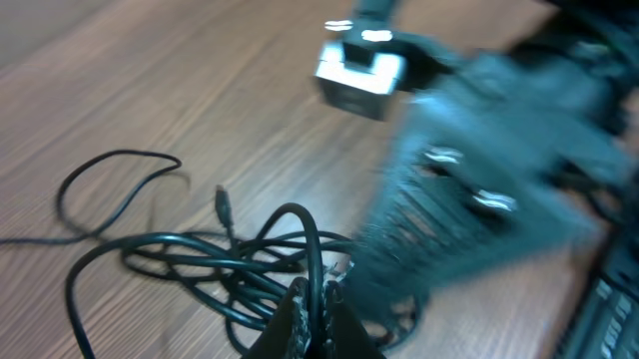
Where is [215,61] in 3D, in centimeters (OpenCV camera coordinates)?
(-14.9, -16.9, 45.8)

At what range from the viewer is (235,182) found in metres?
0.379

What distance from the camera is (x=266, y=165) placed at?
0.388m

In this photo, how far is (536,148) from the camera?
0.337ft

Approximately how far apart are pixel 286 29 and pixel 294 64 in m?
0.071

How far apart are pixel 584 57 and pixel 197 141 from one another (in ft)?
1.236

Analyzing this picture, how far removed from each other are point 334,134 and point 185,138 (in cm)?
18.7

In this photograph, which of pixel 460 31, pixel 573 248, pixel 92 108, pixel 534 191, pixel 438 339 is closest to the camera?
pixel 534 191

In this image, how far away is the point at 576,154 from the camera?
0.103 meters

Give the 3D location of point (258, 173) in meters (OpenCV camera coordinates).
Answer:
(-0.074, -0.008, 0.384)

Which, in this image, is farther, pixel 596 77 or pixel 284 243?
pixel 284 243

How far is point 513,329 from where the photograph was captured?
1.026 feet

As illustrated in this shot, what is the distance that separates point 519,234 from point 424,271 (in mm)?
33

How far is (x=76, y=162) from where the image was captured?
391 millimetres

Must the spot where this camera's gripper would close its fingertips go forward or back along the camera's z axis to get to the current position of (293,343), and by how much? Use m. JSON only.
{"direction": "back", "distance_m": 0.036}

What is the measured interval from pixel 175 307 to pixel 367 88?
290 mm

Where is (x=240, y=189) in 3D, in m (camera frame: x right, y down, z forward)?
(-0.093, 0.011, 0.375)

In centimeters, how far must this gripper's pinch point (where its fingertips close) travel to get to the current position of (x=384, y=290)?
3.7

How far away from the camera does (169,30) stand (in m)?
0.484

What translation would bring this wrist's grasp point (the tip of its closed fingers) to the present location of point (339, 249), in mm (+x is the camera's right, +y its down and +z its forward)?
(22, 40, 249)

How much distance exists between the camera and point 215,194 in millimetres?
372

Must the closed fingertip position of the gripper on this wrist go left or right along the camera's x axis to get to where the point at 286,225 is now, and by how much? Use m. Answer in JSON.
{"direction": "left", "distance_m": 0.037}

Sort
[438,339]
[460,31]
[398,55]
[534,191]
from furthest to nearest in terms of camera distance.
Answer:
[460,31] > [438,339] > [398,55] > [534,191]

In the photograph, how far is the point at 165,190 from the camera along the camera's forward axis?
0.375 meters

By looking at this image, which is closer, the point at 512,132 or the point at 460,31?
the point at 512,132

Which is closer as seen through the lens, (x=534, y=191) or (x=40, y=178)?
(x=534, y=191)

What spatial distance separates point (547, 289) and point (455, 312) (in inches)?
3.95
